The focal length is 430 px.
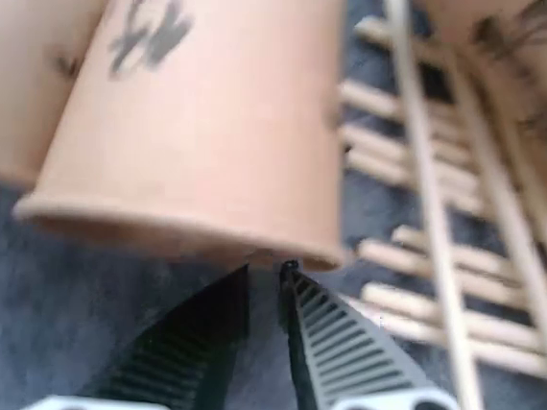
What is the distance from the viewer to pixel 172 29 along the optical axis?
0.079 meters

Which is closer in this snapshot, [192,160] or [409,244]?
[192,160]

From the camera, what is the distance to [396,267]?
124mm

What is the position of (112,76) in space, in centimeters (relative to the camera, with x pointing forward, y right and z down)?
(8.1, -3.0, -2.4)

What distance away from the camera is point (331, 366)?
3.37 inches

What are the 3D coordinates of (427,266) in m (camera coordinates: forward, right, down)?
(0.122, 0.043, 0.017)

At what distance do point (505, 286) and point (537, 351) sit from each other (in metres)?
0.019

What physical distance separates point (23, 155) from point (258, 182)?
61mm

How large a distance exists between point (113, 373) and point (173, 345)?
1.4 cm

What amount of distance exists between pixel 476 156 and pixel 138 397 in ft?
0.348

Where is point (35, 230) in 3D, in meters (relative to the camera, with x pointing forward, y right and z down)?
(0.148, -0.081, 0.009)

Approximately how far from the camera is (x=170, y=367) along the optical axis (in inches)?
3.45

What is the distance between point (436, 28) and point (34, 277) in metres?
0.151

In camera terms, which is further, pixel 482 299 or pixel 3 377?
pixel 3 377

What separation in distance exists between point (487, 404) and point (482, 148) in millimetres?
71

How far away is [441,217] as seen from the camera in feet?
0.391

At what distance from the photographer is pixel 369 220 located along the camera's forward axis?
0.131 meters

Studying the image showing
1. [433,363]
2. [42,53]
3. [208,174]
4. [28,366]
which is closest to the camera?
[208,174]

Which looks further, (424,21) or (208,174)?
(424,21)

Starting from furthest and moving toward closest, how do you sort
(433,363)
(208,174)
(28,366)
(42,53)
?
1. (28,366)
2. (433,363)
3. (42,53)
4. (208,174)

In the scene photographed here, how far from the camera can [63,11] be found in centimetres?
10.5

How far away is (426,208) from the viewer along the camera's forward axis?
0.396 feet

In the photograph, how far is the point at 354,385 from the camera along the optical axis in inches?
3.18
